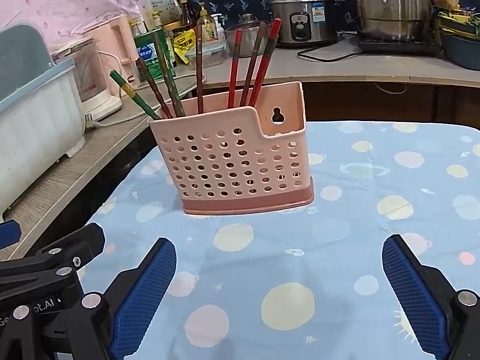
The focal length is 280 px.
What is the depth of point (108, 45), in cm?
65.6
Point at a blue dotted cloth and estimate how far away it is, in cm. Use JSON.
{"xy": [279, 339], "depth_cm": 22.2}
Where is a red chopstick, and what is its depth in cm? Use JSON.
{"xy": [277, 22], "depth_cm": 24.5}
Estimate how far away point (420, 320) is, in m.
0.07
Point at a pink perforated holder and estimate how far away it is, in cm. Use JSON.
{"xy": [236, 160], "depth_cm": 32.7}
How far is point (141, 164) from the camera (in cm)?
52.1
